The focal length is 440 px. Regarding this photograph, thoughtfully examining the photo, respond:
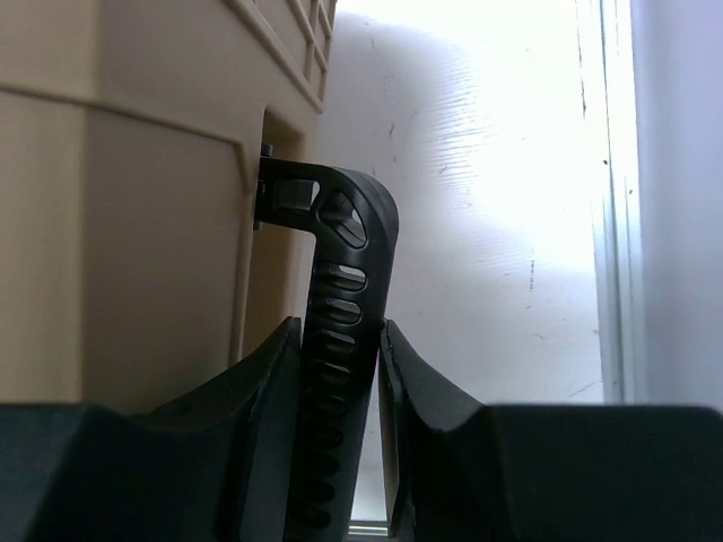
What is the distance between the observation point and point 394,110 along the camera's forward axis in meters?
0.409

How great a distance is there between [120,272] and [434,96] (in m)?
0.367

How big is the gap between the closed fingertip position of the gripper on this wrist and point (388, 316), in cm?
29.7

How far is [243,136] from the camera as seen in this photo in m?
0.143

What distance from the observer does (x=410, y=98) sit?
0.405 m

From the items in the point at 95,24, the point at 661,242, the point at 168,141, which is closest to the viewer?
the point at 95,24

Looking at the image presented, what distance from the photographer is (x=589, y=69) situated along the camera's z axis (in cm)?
37.7

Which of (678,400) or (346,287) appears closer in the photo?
(346,287)

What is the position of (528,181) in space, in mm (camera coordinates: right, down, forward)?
(149, -86, 394)

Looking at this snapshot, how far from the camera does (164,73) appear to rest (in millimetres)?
96

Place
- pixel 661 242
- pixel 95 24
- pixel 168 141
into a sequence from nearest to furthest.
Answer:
pixel 95 24 < pixel 168 141 < pixel 661 242

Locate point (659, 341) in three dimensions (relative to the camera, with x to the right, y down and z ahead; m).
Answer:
(0.268, 0.058, 0.395)

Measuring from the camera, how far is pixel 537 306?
0.409 meters

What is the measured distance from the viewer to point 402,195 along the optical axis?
0.420 meters

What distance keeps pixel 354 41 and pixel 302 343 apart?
0.363 meters

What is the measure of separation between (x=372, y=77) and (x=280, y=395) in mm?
380

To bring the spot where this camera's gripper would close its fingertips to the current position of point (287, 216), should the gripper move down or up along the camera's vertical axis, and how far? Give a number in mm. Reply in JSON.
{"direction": "up", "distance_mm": 37}

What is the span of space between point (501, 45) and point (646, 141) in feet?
0.501

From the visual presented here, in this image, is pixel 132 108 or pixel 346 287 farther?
pixel 346 287

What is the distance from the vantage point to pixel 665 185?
14.67 inches

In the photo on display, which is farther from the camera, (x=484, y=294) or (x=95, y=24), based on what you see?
(x=484, y=294)

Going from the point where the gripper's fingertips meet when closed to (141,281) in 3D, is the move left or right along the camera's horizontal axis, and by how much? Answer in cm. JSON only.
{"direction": "left", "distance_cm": 4.4}

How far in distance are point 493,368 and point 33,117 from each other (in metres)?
0.415

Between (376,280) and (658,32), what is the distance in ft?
1.274

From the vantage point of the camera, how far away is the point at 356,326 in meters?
0.132

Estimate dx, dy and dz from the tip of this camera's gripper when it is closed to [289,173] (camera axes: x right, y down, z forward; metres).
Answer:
(-0.018, -0.052, 0.001)

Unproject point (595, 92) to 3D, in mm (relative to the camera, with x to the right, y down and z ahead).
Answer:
(203, -161, 379)
